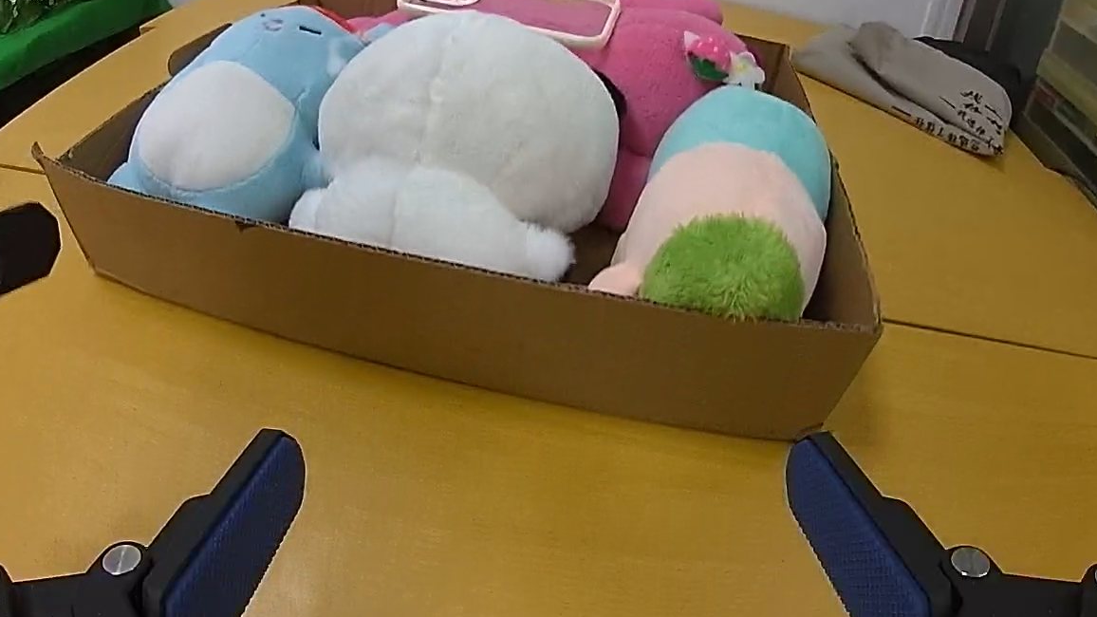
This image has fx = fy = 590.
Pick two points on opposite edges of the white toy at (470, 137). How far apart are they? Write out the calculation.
Actual size ≈ 15.5 cm
Edges: (322, 105), (612, 169)
Size in pixels = √((612 − 322)² + (169 − 105)²) = 297 px
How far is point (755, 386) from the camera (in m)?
0.232
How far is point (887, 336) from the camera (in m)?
0.321
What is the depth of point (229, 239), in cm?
23.3
